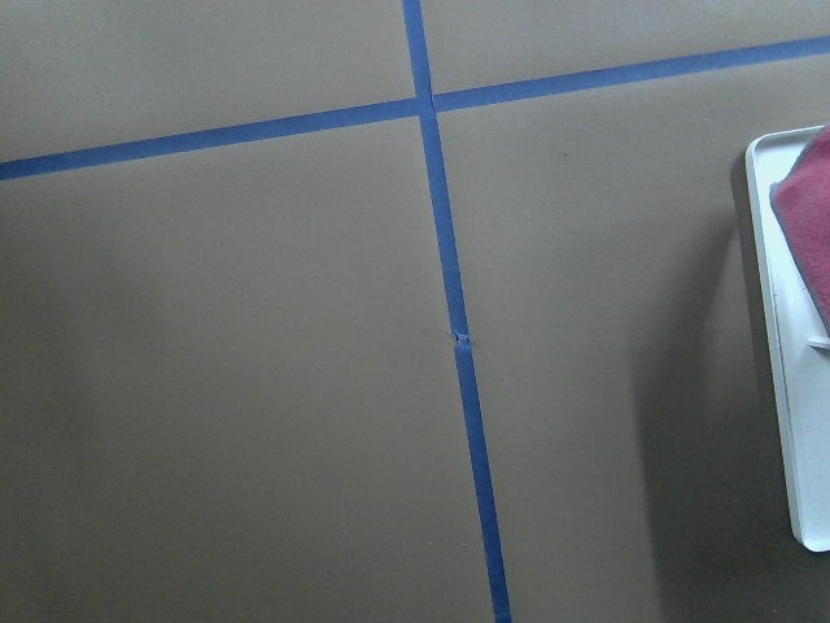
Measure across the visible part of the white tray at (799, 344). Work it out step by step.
Physical size ~ 23.6 cm
Opposite edges: (782, 133), (802, 542)
Size in pixels = sqrt((802 - 782)**2 + (542 - 133)**2) = 409 px
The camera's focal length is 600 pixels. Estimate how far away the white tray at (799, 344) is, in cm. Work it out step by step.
Depth = focal length * physical size / size in pixels = 600 * 23.6 / 409 = 34.6 cm
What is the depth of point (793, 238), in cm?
30.1
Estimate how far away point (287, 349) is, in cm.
34.7
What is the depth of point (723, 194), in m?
0.344
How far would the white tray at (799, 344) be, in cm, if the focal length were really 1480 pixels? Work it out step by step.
Depth = focal length * physical size / size in pixels = 1480 * 23.6 / 409 = 85.4 cm
